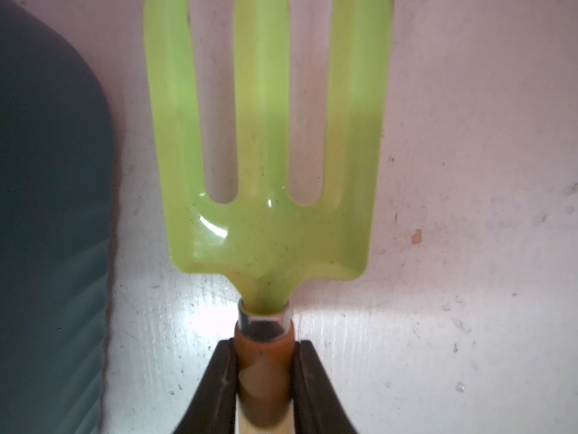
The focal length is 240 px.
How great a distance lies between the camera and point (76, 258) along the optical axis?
8.1 cm

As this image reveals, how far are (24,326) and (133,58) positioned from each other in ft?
0.314

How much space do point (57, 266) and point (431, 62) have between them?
15.2 cm

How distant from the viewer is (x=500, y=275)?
117 millimetres

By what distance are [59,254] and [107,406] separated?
0.103m

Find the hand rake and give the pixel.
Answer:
(264, 233)

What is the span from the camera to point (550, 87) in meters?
0.104

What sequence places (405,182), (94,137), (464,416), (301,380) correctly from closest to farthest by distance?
(301,380)
(94,137)
(405,182)
(464,416)

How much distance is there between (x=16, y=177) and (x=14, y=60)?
2.9 cm

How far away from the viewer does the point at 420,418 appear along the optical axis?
0.130 metres

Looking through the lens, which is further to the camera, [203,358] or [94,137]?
[203,358]

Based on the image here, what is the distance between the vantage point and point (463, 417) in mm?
130

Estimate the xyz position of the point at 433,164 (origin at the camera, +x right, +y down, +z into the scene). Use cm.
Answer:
(6.1, -2.1, 10.8)

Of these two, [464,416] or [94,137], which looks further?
[464,416]

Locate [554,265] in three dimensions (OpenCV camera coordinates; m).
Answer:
(0.117, 0.020, 0.117)

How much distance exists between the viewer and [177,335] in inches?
4.70

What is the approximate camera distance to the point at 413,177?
0.108 meters

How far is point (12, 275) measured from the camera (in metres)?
0.058
